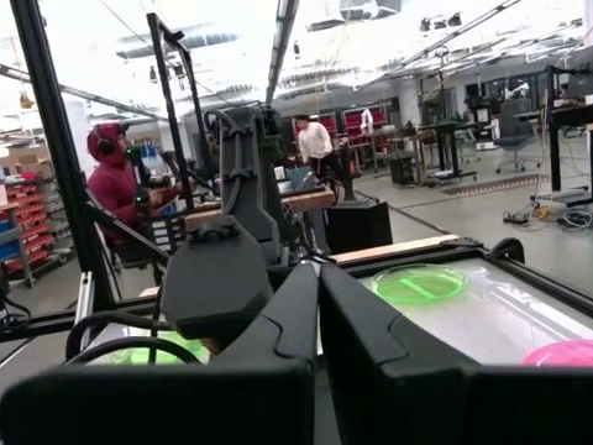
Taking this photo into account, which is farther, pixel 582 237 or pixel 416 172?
pixel 416 172

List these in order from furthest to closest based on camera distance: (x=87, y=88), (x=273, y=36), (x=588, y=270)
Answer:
(x=273, y=36)
(x=87, y=88)
(x=588, y=270)

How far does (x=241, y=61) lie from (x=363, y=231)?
3292 mm

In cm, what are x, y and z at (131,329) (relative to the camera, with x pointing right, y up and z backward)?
(-29.4, -19.0, -69.7)

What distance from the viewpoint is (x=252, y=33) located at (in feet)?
16.048

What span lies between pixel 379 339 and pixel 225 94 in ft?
17.434

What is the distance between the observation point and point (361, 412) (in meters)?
0.068

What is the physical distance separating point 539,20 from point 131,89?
5089 millimetres

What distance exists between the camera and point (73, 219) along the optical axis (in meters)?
0.719

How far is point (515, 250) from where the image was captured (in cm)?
72.2

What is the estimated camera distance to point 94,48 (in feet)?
14.513

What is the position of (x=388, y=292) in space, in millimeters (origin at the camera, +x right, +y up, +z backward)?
(149, -114, -665)

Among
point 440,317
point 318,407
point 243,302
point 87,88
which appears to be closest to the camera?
point 243,302

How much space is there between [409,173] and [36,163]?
466.9 centimetres

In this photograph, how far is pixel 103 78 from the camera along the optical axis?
4.487m

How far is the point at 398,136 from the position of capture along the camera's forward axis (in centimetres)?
536.9

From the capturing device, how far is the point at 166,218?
213.9cm

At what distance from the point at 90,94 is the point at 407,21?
3.958 meters

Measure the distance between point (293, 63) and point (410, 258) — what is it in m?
4.844

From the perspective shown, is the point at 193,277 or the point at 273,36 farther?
the point at 273,36

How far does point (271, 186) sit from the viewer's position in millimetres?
400

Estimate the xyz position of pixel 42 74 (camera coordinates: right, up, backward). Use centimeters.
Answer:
(-44.3, 25.8, -66.9)
